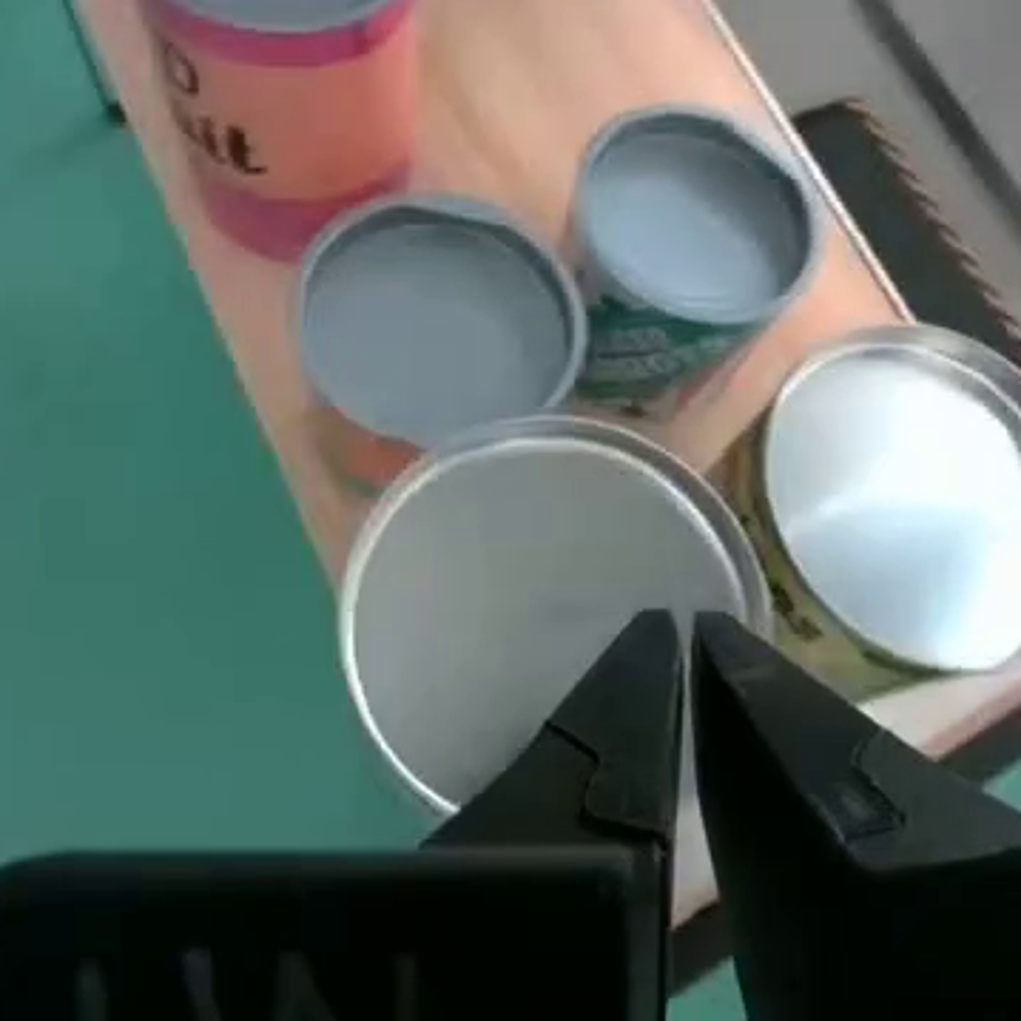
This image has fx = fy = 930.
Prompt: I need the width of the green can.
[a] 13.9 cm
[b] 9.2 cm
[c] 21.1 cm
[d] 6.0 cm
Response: d

